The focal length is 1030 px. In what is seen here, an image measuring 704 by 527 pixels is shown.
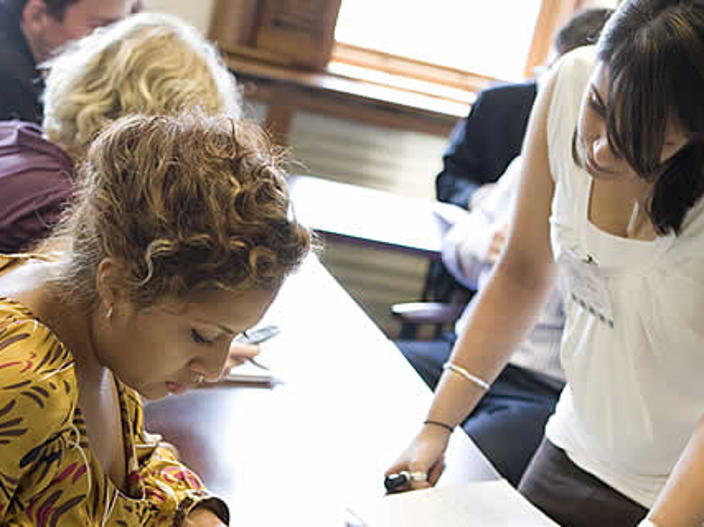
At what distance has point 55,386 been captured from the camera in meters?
0.88

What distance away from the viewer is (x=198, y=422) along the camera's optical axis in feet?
4.60

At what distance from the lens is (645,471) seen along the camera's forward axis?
148 cm

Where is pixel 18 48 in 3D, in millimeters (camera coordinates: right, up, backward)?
(-808, 522, -2505)

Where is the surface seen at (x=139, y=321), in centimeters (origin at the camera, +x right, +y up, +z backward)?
(-20, -6, -97)

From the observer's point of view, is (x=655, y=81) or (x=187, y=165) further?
(x=655, y=81)

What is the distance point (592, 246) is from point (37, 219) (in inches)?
32.1

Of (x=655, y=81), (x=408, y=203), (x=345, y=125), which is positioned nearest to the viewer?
(x=655, y=81)

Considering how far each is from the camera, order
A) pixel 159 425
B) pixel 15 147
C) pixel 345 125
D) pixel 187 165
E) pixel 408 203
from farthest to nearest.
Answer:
pixel 345 125 → pixel 408 203 → pixel 15 147 → pixel 159 425 → pixel 187 165

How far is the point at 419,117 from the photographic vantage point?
12.4ft

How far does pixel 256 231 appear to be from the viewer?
0.95 m

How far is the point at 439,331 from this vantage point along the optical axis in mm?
3850

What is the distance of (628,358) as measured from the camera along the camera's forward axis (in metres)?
1.44

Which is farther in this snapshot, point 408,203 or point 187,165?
point 408,203

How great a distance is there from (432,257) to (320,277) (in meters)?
0.65

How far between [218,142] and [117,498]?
0.38 m

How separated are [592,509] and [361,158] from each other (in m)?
2.46

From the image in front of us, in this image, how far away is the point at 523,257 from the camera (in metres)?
1.55

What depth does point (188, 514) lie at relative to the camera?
1131 mm

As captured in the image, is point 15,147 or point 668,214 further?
point 15,147

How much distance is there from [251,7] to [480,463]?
259 cm

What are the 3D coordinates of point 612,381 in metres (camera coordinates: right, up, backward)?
(0.37, -0.17, -1.48)

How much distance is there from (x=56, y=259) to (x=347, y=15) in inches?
118
